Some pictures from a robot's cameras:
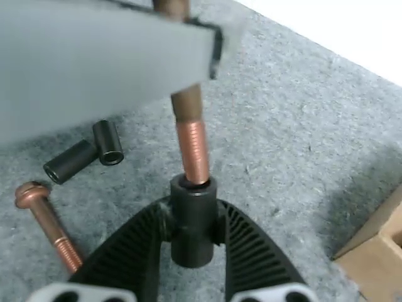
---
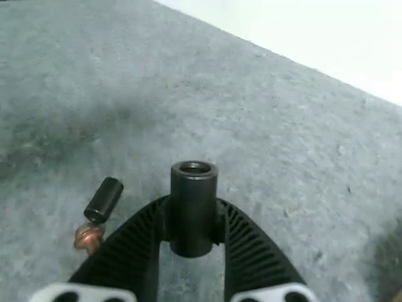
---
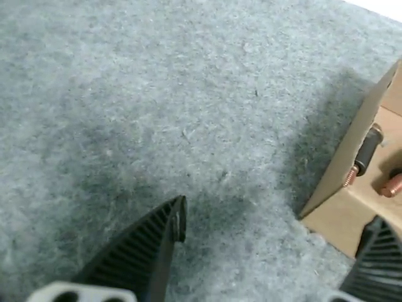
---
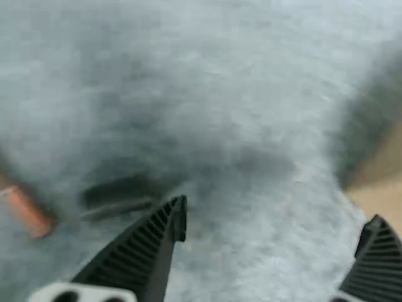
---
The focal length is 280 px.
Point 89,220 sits 152 millimeters from the camera.
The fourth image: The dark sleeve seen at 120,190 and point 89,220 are 22 millimeters apart.
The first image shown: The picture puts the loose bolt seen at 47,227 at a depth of 174 millimeters.
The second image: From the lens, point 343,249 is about 225 millimeters away.
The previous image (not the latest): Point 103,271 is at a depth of 80 millimeters.
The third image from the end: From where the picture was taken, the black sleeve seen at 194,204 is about 108 millimeters away.
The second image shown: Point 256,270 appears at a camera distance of 85 millimeters.
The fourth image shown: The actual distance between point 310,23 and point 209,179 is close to 144 millimeters.
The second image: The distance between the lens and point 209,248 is 118 millimeters.
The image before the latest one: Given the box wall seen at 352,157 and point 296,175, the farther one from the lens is point 296,175.
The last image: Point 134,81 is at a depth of 178 millimeters.
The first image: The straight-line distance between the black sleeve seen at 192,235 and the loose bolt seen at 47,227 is 117 millimeters.
